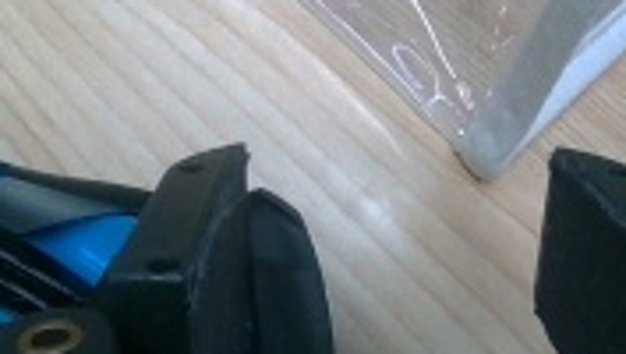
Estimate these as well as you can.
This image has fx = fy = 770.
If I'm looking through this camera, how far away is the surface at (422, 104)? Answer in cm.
The depth is 16.6 cm.
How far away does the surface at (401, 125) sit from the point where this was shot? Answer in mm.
Roughly 163 mm.
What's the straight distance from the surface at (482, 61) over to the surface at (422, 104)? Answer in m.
It's about 0.021 m.
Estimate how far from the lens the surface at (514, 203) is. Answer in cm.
The surface at (514, 203) sits about 15.8 cm away.
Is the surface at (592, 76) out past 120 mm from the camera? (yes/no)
yes
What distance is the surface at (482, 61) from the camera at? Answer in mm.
Estimated at 175 mm.
